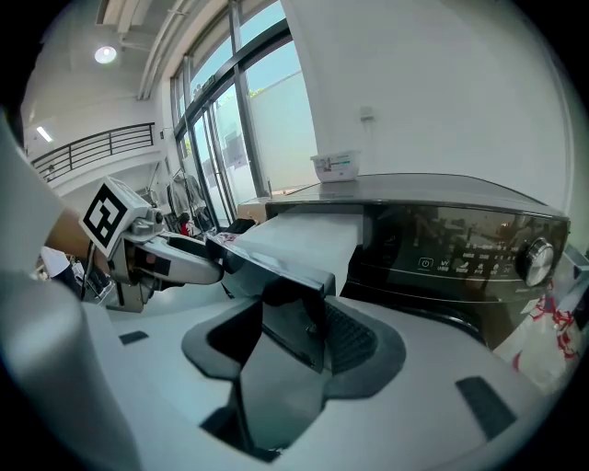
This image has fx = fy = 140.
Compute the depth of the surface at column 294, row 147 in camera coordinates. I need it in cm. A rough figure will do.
Around 126 centimeters.

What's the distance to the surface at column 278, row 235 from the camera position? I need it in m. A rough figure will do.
About 0.17 meters.

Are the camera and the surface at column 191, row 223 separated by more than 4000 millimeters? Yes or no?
No.

